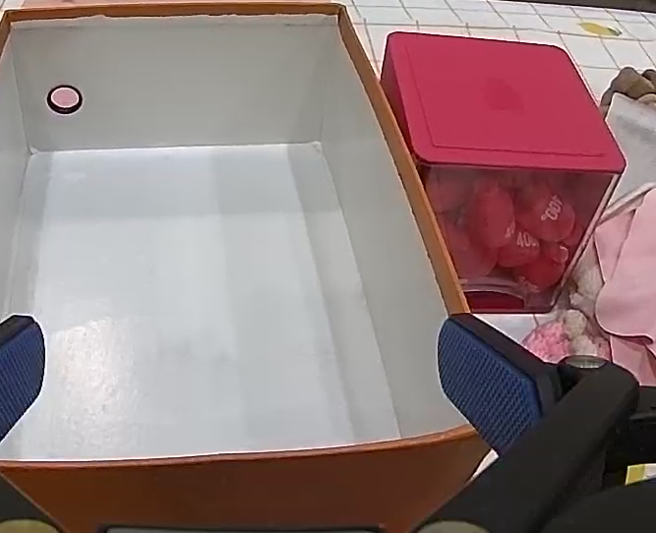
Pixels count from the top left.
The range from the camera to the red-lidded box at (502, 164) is 353 millimeters.
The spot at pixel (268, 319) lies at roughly 419 millimeters from the camera.
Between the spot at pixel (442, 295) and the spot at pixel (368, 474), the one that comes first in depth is the spot at pixel (368, 474).
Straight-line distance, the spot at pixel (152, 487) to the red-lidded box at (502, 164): 220 millimeters.
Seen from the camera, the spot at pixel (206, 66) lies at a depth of 454 millimeters.
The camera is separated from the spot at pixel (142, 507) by 261 millimeters.
